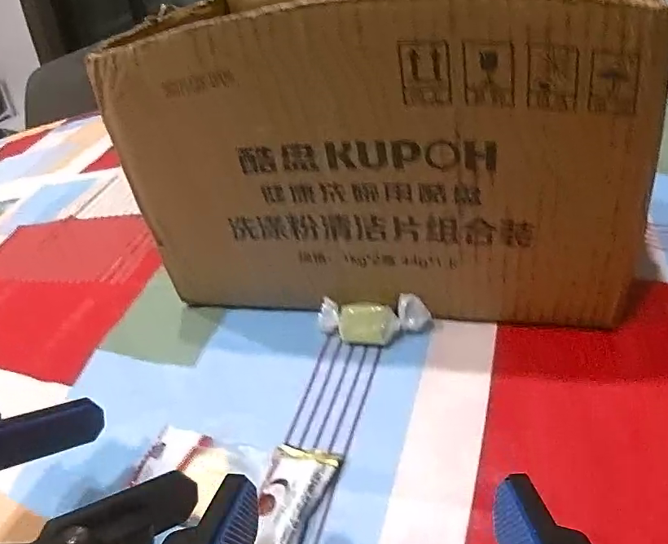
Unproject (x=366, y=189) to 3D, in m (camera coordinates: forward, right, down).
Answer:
(0.199, 0.013, -0.033)

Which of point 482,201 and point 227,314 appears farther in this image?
point 227,314

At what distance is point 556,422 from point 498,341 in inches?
1.97

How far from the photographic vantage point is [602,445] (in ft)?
0.553

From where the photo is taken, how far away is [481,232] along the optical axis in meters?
0.197

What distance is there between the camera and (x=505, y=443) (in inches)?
7.05

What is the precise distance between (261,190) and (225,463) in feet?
0.375

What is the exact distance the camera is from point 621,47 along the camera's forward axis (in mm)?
133

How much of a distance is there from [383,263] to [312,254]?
3.3cm

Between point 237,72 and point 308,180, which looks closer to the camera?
point 237,72

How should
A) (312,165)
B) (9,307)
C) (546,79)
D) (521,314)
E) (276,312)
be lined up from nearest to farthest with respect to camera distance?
(546,79) < (312,165) < (521,314) < (276,312) < (9,307)

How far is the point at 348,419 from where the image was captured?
20.3 centimetres

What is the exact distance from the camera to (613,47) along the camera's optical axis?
0.134 metres

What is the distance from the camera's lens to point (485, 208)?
0.621 ft

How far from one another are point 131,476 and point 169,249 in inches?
4.49

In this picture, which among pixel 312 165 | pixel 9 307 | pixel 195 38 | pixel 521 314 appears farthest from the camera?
pixel 9 307

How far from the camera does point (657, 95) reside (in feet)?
0.456

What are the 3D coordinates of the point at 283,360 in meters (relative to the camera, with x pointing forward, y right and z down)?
(0.236, -0.024, 0.042)

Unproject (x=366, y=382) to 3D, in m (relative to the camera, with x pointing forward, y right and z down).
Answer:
(0.217, 0.014, 0.048)

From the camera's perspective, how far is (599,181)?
16.6cm

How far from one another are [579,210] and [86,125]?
77.3 cm

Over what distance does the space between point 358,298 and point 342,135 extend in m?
0.085

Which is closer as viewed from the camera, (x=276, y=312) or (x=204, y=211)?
(x=204, y=211)
